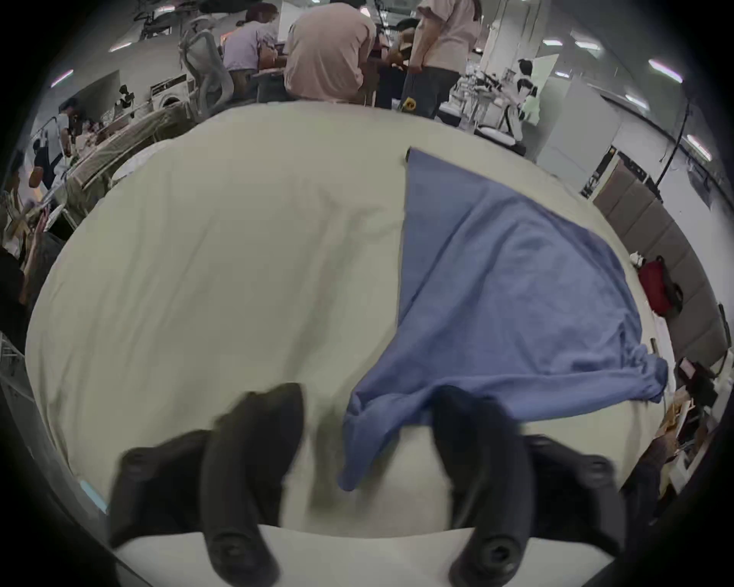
Question: Say the depth of point (456, 146). A rough figure will do. Say it as you would aloud.
Answer: Forty-nine centimetres

Question: depth of point (419, 155)
A rough figure will do. Say it as you would aloud.
Answer: Thirty-five centimetres

Question: What is the distance between point (199, 234) and point (497, 372), measured point to point? A rough figure will do. Say it as you would aloud.
Answer: Thirty-two centimetres

Question: How far is point (252, 208) located from point (456, 146)? A rough figure will do. Say it as you would aloud.
Answer: Fifty-seven centimetres

